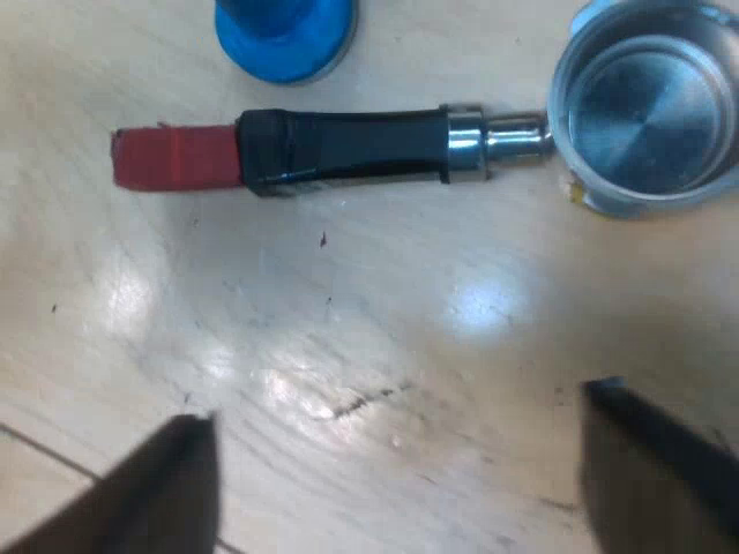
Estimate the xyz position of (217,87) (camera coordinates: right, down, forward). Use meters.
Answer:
(-0.061, -0.076, 0.267)

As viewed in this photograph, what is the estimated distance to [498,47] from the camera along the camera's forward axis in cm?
24.1

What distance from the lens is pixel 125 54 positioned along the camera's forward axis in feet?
0.904

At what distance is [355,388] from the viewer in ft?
0.845

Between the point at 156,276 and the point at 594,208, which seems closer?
the point at 594,208

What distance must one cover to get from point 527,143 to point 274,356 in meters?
0.119

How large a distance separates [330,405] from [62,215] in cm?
13.3

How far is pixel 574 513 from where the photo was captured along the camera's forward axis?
241 millimetres

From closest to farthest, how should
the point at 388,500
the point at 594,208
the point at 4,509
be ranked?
the point at 594,208 < the point at 388,500 < the point at 4,509

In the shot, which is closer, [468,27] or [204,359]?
[468,27]

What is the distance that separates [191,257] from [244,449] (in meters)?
0.076

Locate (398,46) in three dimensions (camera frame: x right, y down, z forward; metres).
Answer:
(0.007, -0.086, 0.249)

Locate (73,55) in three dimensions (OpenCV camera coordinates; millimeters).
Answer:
(-121, -92, 281)

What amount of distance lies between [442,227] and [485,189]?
0.020 m

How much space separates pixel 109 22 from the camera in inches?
10.89

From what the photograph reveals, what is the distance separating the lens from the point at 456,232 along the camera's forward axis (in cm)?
24.7

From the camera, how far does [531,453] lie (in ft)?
0.799

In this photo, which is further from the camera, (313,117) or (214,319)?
(214,319)

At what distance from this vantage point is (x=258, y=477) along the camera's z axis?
0.267 metres

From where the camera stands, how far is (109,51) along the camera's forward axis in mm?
277

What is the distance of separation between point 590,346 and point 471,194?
6.6cm

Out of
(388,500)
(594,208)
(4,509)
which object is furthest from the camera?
(4,509)

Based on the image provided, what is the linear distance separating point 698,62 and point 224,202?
0.167 meters
